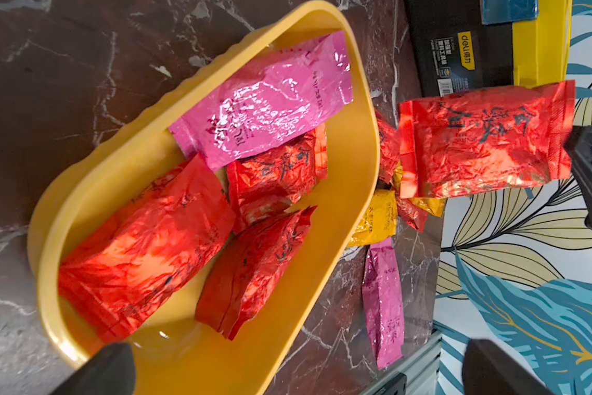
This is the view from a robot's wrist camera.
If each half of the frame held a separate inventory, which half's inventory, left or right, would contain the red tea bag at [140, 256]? left
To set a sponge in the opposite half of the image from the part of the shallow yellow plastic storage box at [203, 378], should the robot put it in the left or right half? right
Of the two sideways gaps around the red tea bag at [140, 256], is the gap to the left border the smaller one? yes
